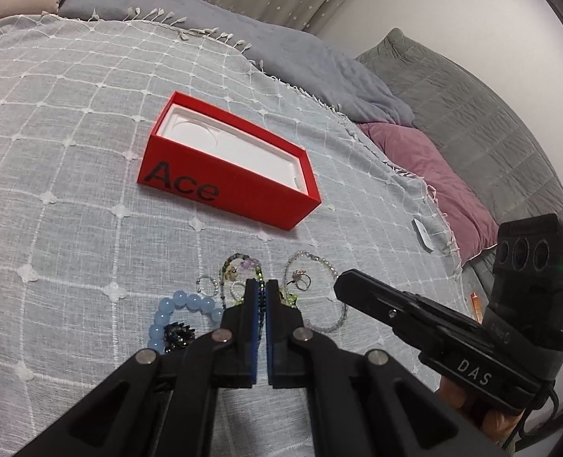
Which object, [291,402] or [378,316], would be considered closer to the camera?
[378,316]

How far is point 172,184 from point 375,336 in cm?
28.8

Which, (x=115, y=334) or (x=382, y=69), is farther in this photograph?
(x=382, y=69)

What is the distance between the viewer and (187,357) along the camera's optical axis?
6.5cm

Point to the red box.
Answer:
(231, 187)

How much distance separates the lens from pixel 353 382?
0.064m

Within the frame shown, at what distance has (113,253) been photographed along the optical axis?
15.3cm

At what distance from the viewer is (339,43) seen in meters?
1.662

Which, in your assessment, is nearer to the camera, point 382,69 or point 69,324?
point 69,324

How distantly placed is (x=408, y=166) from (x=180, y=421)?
90.3cm

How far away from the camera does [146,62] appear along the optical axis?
0.319m

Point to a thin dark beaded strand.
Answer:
[261,306]

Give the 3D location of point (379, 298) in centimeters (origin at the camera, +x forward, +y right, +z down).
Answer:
(12.5, 5.5, 3.9)

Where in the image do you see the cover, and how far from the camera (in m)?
[53,175], 0.142 m

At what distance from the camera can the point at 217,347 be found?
0.234 ft

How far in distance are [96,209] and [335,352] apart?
0.652ft

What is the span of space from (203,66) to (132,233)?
44.5cm

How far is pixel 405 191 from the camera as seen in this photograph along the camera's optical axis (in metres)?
0.641

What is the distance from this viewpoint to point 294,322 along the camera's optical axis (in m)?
0.087

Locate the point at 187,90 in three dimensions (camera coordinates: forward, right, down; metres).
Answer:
(0.329, -0.148, -0.224)
